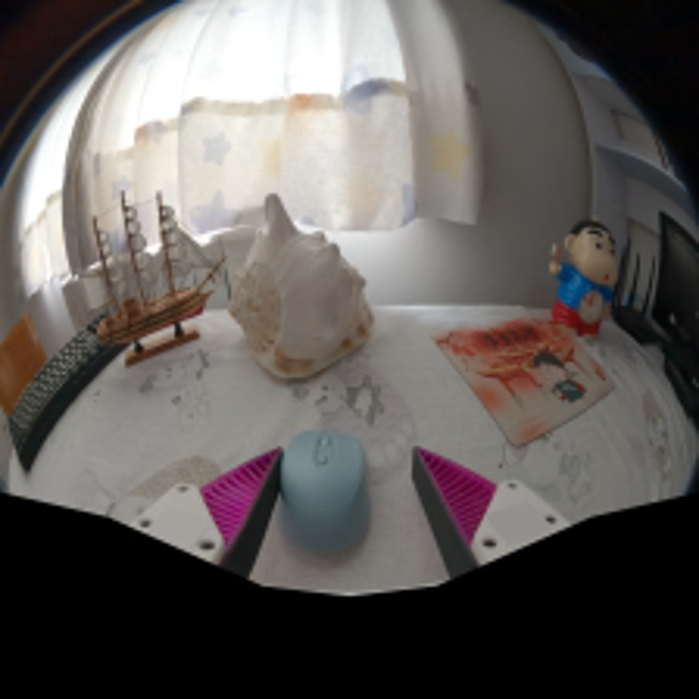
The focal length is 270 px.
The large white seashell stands 6.1 in high.
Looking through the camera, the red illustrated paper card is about 11.3 in away.
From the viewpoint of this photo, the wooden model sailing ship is 11.8 in away.
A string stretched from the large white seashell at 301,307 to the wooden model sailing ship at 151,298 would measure 9.1 in.
